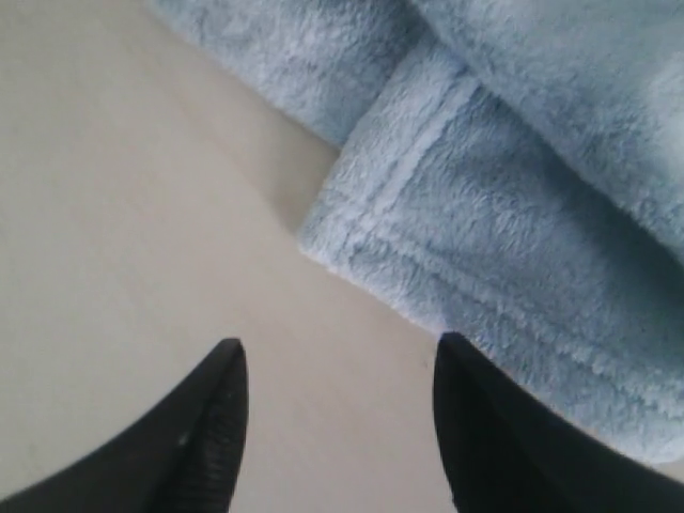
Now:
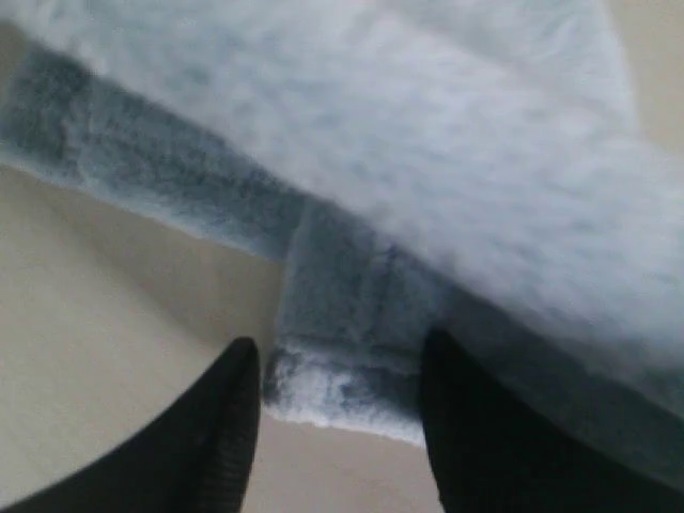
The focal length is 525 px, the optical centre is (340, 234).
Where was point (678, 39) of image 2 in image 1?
out of view
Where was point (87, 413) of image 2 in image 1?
[184, 243]
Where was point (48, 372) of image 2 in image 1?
[155, 210]
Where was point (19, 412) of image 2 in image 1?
[131, 239]
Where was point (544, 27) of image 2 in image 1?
out of view
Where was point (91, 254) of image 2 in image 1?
[194, 123]
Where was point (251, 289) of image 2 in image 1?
[318, 158]
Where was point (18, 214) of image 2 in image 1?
[139, 87]
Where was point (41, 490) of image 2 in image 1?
on the gripper
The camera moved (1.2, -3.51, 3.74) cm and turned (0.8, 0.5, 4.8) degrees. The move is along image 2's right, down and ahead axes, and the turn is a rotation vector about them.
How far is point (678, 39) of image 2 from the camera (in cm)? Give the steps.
Match in image 1: out of view, so can't triangulate
Depth ≈ 12.8 cm
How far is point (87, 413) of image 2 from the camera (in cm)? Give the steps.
Match in image 1: (184, 243)
Lens distortion: small
Corrected for the turn = (184, 243) rotated by (-0.8, -0.5, -4.8) degrees = (181, 264)
Disparity in y = 264 - 413 = -149 px
Pixels from centre = 264 - 234 = 30 px
Depth = (focal length × move down - pixels from centre × move ahead) / disparity = (525 × (-3.51) - 30 × 3.74) / (-149) = (-1842.75 - 112.2) / (-149) = -1954.95 / (-149) = 13.1 cm
